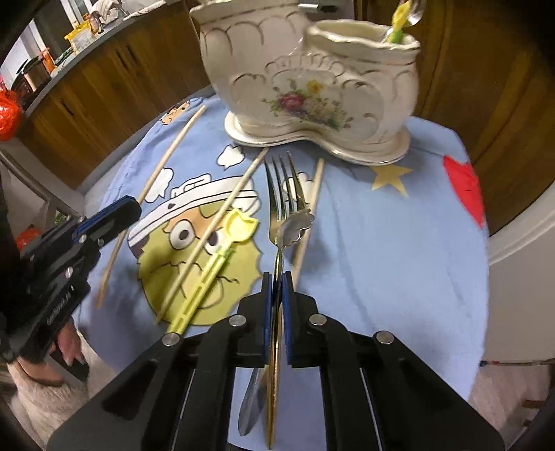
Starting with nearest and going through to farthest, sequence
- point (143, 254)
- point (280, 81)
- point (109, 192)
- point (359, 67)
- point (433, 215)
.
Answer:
point (359, 67) → point (280, 81) → point (433, 215) → point (143, 254) → point (109, 192)

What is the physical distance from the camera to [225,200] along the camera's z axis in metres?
0.189

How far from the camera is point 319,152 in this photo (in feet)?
0.633

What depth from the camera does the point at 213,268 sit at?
6.14 inches

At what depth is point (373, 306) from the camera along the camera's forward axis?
13.1 centimetres

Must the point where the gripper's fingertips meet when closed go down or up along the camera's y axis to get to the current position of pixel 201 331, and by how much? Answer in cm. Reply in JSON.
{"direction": "down", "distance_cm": 4.2}

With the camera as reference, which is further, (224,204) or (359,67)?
(224,204)

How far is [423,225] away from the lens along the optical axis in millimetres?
148

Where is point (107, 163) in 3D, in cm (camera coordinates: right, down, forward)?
(-110.0, -41.8, 103.2)

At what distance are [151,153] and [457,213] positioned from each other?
0.352m

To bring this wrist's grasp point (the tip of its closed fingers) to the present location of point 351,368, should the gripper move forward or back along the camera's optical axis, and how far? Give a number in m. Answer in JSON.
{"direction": "back", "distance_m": 0.076}

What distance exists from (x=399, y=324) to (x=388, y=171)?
5.18 inches

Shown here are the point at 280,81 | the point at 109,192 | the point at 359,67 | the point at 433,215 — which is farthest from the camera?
the point at 109,192

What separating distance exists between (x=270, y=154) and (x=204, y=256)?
11.4 centimetres

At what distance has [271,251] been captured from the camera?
162 mm

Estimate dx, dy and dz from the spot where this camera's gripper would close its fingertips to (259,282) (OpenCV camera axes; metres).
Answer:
(-0.012, 0.004, 0.023)

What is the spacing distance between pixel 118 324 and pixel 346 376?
20.5 centimetres

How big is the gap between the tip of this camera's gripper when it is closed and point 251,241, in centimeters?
5.0

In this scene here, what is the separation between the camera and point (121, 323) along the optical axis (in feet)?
0.492

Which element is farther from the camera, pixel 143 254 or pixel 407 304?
pixel 143 254

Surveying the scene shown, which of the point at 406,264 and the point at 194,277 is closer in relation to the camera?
the point at 406,264

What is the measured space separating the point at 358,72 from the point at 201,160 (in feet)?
0.582

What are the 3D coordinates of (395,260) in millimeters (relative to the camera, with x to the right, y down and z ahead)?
(91, 25, 141)

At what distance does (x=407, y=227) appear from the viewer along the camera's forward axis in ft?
0.492

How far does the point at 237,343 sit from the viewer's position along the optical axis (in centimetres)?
7.0

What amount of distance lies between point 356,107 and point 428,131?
0.152m

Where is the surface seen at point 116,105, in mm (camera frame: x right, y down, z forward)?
(-903, -693, 817)
